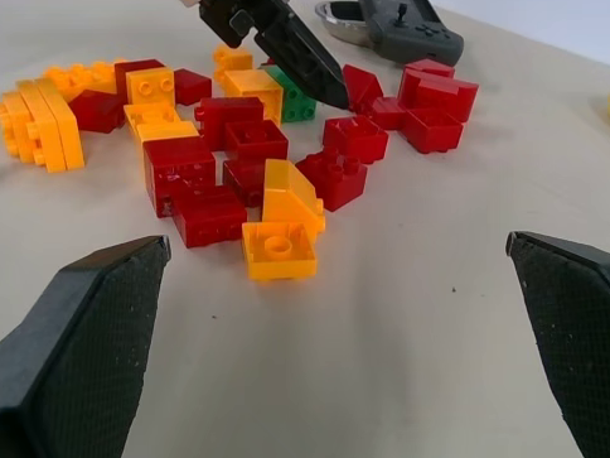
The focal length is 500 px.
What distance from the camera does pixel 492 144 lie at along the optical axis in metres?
0.380

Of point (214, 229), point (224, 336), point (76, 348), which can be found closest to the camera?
point (76, 348)

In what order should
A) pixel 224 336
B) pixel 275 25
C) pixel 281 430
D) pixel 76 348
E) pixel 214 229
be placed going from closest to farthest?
1. pixel 76 348
2. pixel 281 430
3. pixel 224 336
4. pixel 214 229
5. pixel 275 25

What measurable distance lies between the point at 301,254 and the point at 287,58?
151 mm

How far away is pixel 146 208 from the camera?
26.4cm

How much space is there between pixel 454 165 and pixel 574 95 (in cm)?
25.9

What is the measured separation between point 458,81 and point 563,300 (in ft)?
1.157

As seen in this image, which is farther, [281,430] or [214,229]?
[214,229]

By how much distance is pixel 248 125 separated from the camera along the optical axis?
1.005 ft

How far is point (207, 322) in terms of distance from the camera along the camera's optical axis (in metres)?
0.205

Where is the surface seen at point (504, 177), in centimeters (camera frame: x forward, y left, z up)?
(33.9, -13.7, 3.6)

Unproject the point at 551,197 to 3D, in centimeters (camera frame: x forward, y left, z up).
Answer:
(32.3, -16.2, 2.1)

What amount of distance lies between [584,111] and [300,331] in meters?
0.404

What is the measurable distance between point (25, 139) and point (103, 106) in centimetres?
6.0

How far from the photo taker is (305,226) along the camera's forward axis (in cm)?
24.4

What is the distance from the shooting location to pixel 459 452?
168 mm

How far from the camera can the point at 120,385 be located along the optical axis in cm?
7.8

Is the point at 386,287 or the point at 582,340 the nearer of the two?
the point at 582,340

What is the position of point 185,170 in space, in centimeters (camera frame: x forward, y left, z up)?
(24.7, 5.8, 2.9)

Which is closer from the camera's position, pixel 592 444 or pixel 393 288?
pixel 592 444

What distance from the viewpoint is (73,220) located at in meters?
0.251

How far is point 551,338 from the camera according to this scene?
0.087 meters

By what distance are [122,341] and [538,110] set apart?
0.469 m
